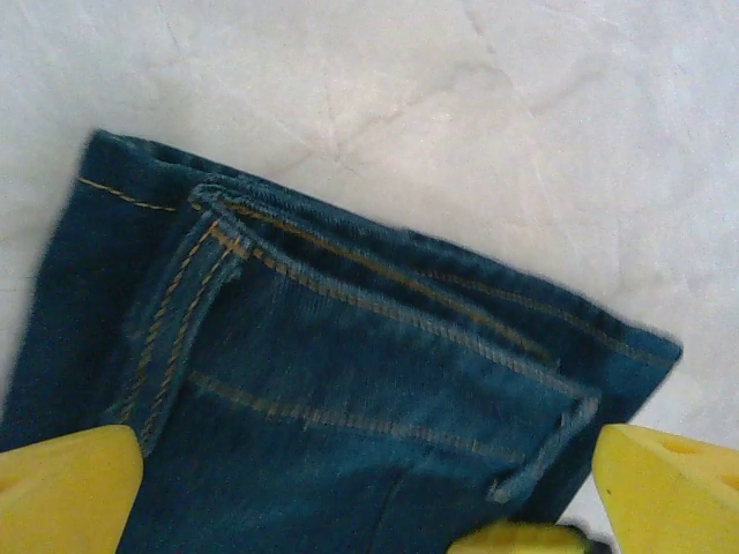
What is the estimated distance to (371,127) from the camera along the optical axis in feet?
0.499

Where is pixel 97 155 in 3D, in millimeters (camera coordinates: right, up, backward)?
(-69, 32, -117)

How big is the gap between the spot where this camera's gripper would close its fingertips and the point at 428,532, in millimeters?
141

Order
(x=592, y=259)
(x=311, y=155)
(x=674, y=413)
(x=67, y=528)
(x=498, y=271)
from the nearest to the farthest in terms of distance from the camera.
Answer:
(x=67, y=528) → (x=311, y=155) → (x=498, y=271) → (x=592, y=259) → (x=674, y=413)

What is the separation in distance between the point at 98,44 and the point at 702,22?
0.809 ft

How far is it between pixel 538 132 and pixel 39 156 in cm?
17.1

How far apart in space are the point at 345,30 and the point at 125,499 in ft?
0.449

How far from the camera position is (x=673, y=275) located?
10.02 inches

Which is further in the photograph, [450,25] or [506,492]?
[506,492]

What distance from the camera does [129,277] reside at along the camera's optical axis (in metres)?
0.129

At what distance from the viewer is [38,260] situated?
4.80 inches

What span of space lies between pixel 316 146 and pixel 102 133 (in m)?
0.061

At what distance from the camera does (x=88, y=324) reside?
0.128 m

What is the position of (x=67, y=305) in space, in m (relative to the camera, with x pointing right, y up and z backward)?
(-0.082, -0.007, -0.125)

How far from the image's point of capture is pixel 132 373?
0.427ft

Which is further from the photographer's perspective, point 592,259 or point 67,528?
point 592,259

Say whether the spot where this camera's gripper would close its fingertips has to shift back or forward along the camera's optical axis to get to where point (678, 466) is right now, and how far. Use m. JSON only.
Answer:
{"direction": "back", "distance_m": 0.022}

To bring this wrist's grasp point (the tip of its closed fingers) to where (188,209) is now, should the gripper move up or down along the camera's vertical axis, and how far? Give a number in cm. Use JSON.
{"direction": "up", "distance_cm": 5.4}

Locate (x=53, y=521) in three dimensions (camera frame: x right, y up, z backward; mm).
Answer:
(-47, -37, -69)

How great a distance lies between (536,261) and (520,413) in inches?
2.65

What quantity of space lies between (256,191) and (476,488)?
0.161 metres

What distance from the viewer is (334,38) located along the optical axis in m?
0.138

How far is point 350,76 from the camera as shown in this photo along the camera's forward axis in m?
0.144

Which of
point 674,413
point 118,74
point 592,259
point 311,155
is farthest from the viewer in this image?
point 674,413

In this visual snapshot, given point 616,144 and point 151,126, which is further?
point 616,144

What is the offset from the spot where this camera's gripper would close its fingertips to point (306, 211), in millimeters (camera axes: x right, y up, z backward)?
(-19, 57, -53)

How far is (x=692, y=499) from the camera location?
68mm
